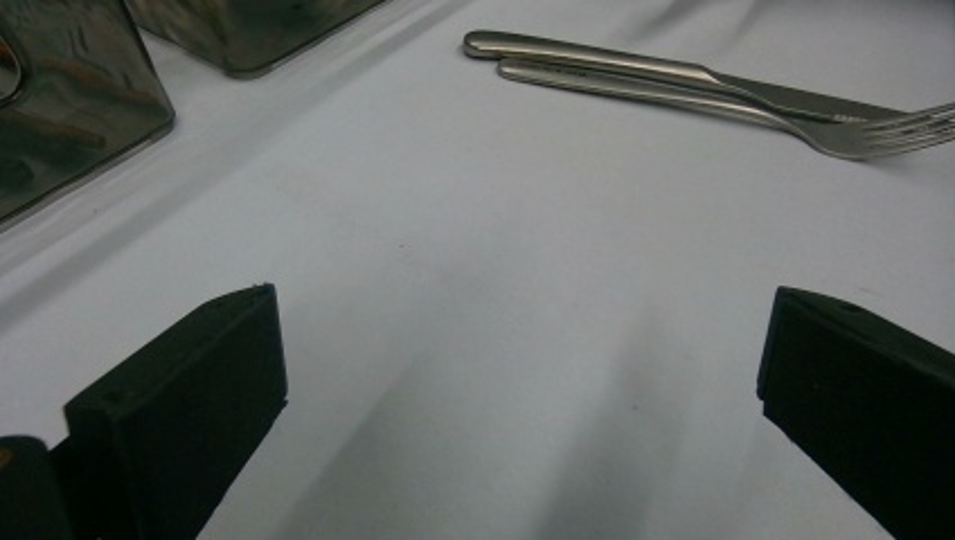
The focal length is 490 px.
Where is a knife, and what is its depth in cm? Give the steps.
Pixel: (489, 43)
Opposite edges: (464, 38), (887, 116)
Span in pixels = sqrt((887 - 464)^2 + (116 - 38)^2) = 430 px
Actual span: about 19.2 cm
Distance from the camera = focal length * actual span / span in pixels = 490 * 19.2 / 430 = 21.9 cm
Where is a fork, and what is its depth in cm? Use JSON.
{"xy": [861, 140], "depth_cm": 20.3}
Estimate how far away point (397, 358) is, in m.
0.131
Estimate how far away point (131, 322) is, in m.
0.130
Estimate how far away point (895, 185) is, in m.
0.194
